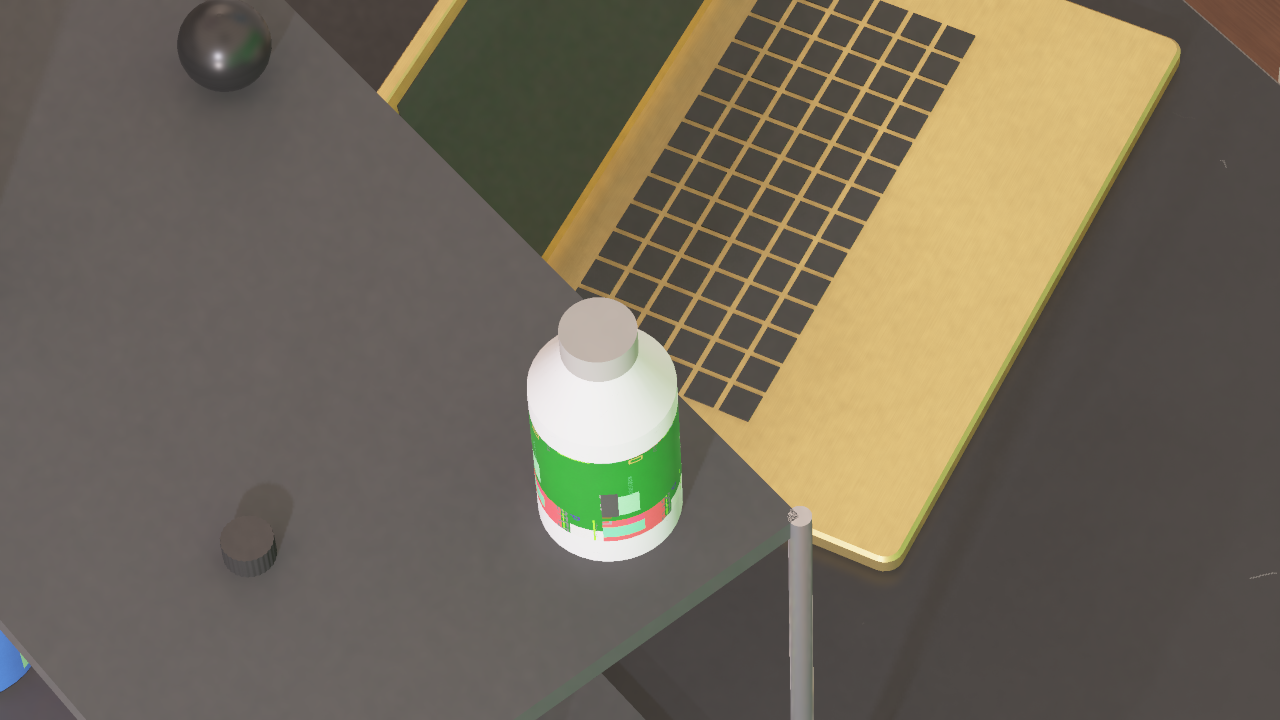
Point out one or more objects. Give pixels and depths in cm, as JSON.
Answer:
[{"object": "ball", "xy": [224, 45], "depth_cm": 192.0}]

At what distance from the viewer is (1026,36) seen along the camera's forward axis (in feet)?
7.706

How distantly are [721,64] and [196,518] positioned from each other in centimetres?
59.9

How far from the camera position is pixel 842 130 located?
2.319 meters

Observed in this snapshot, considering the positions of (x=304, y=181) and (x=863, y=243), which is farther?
(x=863, y=243)

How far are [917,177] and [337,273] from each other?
487 millimetres

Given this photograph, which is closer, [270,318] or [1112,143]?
[270,318]

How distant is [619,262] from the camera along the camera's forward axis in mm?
2276

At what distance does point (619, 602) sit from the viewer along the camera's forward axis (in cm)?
180.0

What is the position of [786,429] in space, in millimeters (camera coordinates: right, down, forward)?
(71, 34, 2217)

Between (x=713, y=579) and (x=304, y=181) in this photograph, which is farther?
(x=304, y=181)

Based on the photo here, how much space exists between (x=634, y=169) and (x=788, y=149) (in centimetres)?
7.8

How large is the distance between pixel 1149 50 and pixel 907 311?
205mm

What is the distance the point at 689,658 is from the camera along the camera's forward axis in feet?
7.088

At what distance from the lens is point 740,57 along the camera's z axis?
2.346m

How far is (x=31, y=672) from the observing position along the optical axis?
2.155 metres

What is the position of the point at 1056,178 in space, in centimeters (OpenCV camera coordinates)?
(20.8, -9.1, 229.7)

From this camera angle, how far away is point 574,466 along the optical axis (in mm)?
1759
